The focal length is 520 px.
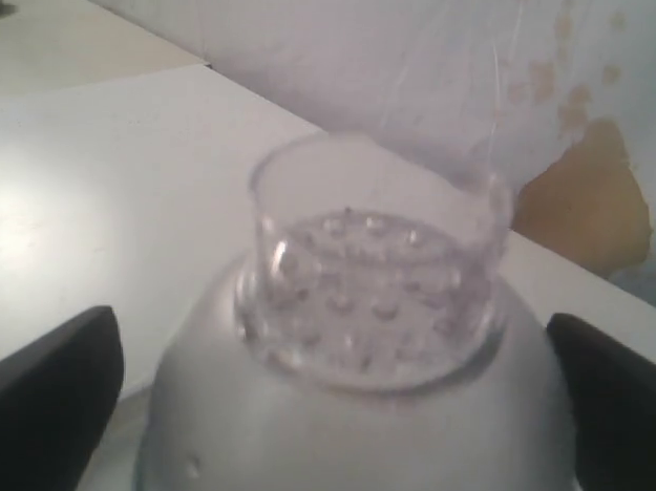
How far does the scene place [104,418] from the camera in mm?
114

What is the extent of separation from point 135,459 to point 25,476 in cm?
20.1

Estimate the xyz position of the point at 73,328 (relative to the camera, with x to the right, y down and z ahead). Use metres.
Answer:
(-0.050, 0.016, 0.103)

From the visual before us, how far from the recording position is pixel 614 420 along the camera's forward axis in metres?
0.095

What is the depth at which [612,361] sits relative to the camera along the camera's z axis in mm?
96

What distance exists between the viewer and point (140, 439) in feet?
0.911

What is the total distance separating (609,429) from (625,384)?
0.011m

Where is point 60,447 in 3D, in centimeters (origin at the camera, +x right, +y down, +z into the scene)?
(-4.9, 3.7, 9.8)

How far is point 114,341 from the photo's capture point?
120 millimetres

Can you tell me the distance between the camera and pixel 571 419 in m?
0.109

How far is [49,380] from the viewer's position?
92mm

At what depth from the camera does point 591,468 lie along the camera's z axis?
4.05 inches

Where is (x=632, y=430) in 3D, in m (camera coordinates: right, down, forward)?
(0.052, 0.031, 0.090)

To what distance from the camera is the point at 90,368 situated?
0.349ft
